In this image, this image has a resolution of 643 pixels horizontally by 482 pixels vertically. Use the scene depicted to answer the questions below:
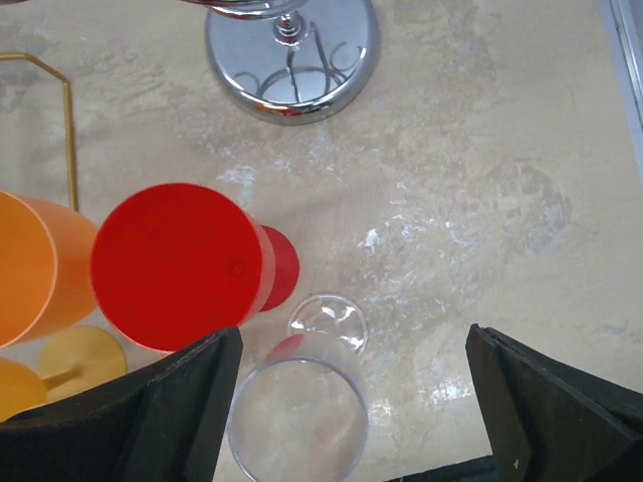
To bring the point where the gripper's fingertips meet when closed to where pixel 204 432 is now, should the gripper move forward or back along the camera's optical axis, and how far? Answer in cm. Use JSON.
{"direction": "back", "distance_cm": 3.3}

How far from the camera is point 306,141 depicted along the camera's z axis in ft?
1.252

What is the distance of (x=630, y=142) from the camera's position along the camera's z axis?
0.364 meters

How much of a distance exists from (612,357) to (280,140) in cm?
34.6

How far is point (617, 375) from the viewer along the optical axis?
0.355m

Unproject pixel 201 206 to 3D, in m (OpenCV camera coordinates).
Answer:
(-0.058, -0.017, 0.219)

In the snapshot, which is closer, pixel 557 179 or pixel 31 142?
pixel 557 179

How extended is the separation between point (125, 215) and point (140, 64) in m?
0.231

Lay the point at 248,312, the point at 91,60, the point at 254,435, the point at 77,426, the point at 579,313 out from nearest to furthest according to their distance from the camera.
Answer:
the point at 77,426 < the point at 254,435 < the point at 248,312 < the point at 579,313 < the point at 91,60

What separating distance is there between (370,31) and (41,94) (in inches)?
11.34

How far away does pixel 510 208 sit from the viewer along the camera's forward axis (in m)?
0.368

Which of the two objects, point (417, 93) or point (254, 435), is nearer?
point (254, 435)

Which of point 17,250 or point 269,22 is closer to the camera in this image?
point 17,250

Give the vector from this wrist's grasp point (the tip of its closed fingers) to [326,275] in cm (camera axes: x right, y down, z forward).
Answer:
(-0.7, 0.2, 22.8)

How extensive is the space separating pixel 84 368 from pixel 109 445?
35.5 centimetres

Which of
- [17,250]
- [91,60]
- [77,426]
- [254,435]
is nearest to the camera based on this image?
[77,426]

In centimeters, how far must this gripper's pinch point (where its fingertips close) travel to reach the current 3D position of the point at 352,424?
4.7

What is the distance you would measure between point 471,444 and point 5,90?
19.86 inches

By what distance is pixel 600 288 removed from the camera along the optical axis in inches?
14.15

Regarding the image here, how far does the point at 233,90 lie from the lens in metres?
0.373

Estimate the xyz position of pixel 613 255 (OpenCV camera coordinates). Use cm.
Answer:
(25.7, 1.3, 36.0)

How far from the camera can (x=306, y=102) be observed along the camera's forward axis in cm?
36.5

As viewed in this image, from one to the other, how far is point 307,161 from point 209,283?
0.188 m

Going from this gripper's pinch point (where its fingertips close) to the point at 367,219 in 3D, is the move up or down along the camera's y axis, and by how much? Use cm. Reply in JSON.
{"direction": "up", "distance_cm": 4.7}

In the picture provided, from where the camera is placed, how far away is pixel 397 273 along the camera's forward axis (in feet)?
1.219

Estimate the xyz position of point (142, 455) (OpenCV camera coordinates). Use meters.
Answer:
(-0.033, 0.040, 0.083)

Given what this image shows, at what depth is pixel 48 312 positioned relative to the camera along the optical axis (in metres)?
0.225
